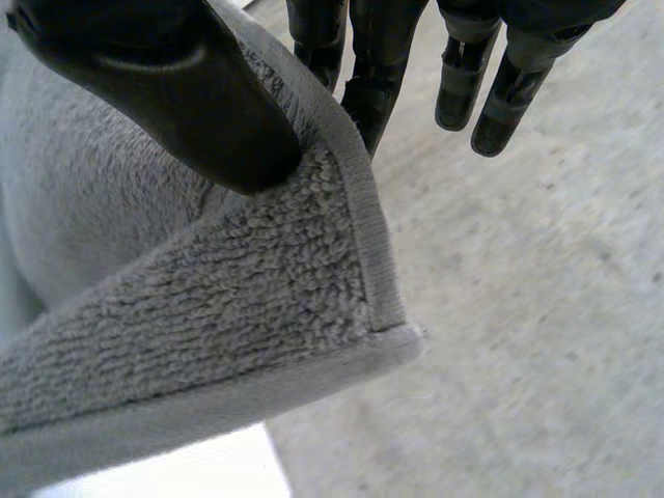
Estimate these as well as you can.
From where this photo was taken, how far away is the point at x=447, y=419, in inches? ~22.4in
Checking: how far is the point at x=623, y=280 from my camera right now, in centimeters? ~54.7cm
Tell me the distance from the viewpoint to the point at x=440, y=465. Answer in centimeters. ~55.5cm
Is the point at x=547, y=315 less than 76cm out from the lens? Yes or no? Yes
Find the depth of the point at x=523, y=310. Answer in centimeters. ~57.8cm
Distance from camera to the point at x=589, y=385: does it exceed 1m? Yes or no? No
